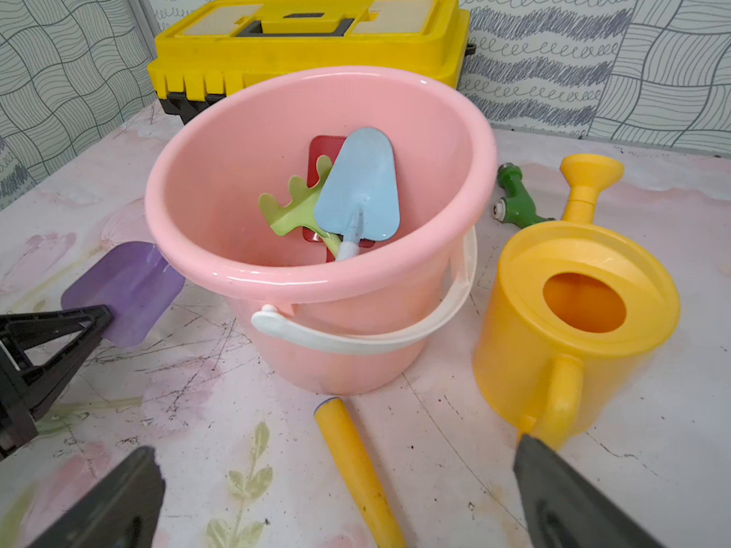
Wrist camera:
<question>Consider two statements: the purple scoop at (131, 281) is to the right of the yellow watering can at (584, 305), and the purple scoop at (131, 281) is to the left of the yellow watering can at (584, 305). Which statement holds, the second claim or the first claim?</question>
<answer>the second claim</answer>
<question>To approach the yellow watering can at (584, 305) from its side facing toward the gripper, should you come in from the right or left, in the camera's view?</question>
<answer>left</answer>
